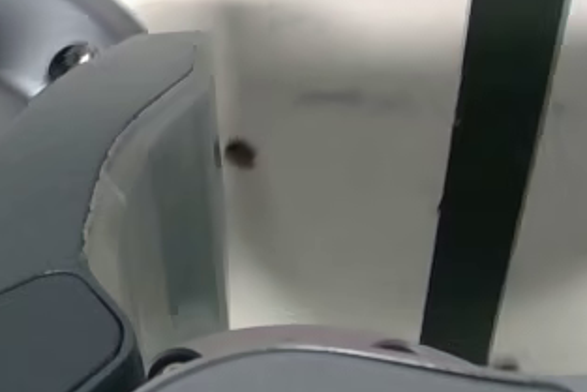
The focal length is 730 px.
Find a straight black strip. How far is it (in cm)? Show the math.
Position in the image: (516, 85)
Endpoints: (458, 94), (544, 113)
Span in the image = √((544 - 458)² + (113 - 94)²) = 88 px
Actual span ≈ 2.0 cm
Distance from the camera = focal length · actual span / span in the image = 730 · 2.0 / 88 = 16.6 cm
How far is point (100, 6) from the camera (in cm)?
17.4
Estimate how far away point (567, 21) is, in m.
0.158
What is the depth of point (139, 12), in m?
0.178
